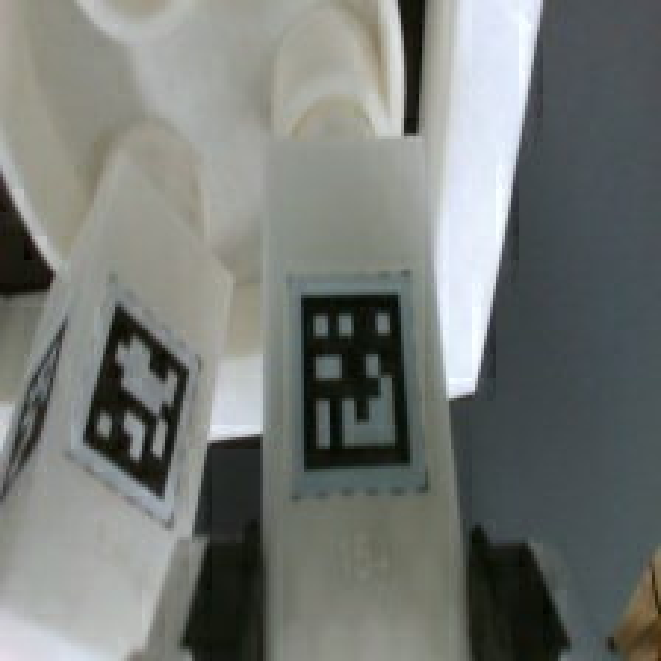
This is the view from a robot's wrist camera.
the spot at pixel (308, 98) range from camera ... 109 mm
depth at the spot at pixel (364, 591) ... 71 mm
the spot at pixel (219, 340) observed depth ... 123 mm
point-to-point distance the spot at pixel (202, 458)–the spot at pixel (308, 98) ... 55 mm
